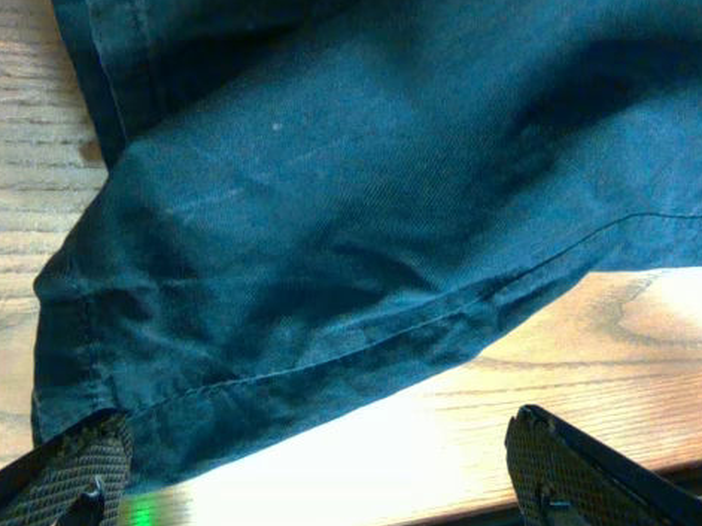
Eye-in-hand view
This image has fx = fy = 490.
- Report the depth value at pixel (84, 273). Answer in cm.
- About 11.3 centimeters
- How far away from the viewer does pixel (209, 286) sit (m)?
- About 0.126 meters
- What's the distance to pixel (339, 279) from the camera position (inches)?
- About 5.4 inches
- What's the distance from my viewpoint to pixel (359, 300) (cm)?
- About 13.6 centimeters
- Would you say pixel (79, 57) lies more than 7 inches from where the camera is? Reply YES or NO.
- NO
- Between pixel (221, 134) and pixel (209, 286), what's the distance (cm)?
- About 4.0 centimeters
